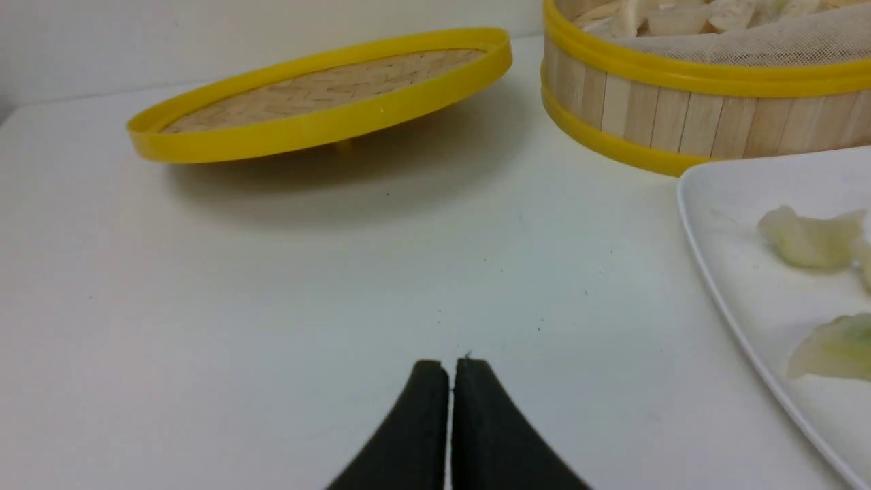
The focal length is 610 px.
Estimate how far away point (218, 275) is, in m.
0.351
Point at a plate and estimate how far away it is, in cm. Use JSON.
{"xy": [778, 300], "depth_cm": 30.1}
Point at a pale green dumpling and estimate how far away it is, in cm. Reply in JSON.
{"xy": [812, 242], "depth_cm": 30.8}
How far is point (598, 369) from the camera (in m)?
0.283
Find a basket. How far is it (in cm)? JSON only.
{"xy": [669, 114], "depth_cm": 36.8}
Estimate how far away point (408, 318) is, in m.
0.315
